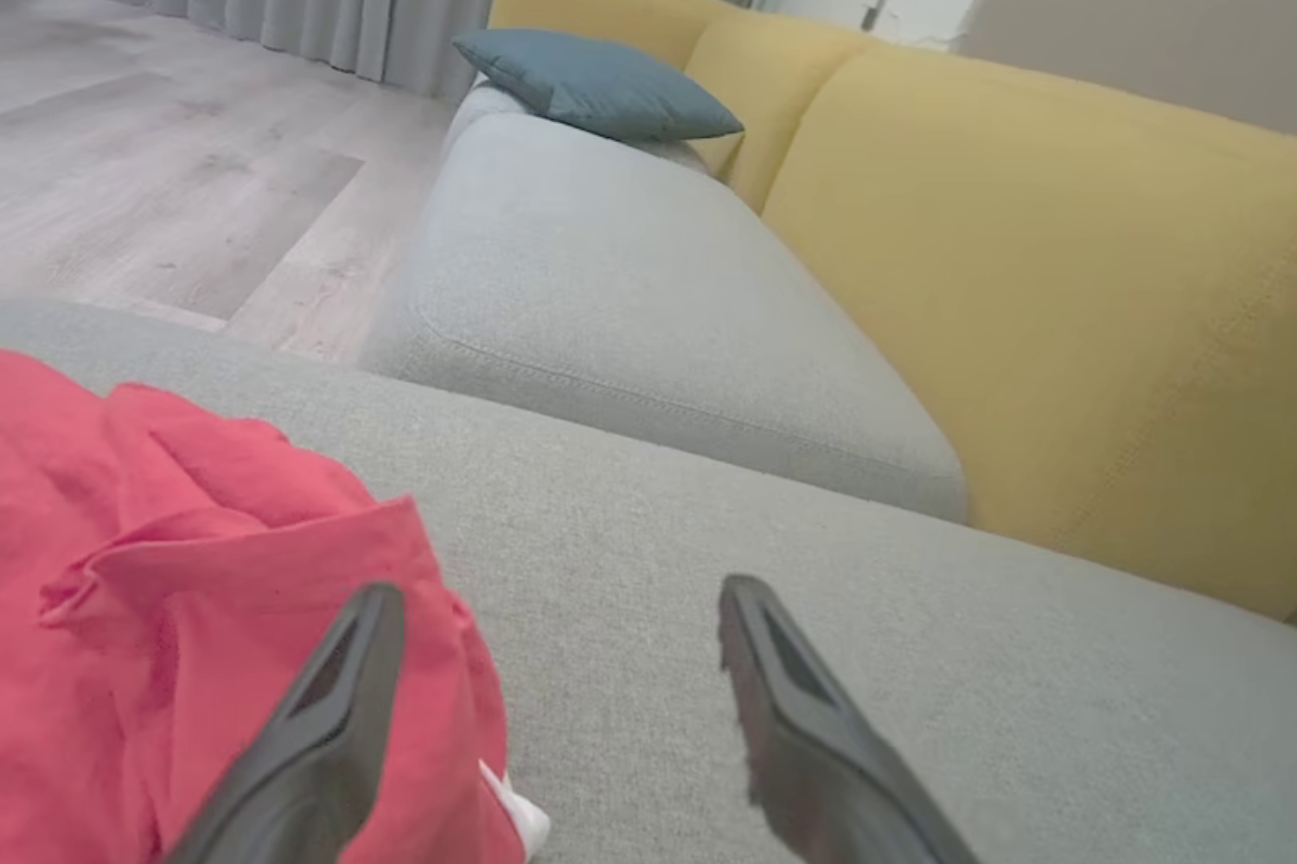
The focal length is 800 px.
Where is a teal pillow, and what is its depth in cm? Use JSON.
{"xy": [596, 87], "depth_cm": 154.2}
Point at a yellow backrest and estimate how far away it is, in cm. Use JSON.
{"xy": [1188, 314], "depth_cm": 60.5}
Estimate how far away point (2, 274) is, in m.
1.151
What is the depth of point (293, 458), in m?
0.236
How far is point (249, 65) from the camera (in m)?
2.803
